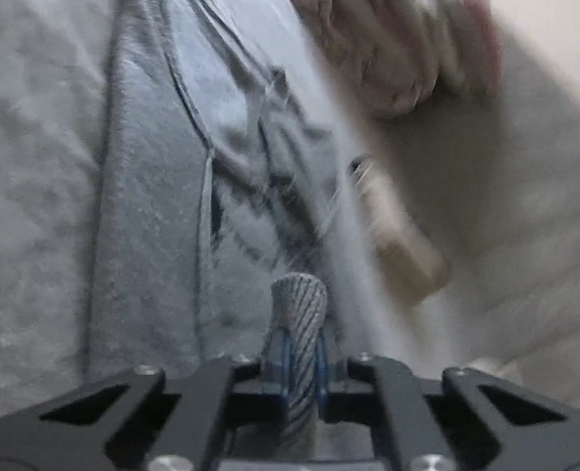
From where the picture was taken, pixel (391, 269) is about 62.5 cm away.
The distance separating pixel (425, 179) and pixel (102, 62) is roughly 103.5 cm.
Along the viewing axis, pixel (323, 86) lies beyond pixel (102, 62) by 55.2 cm.
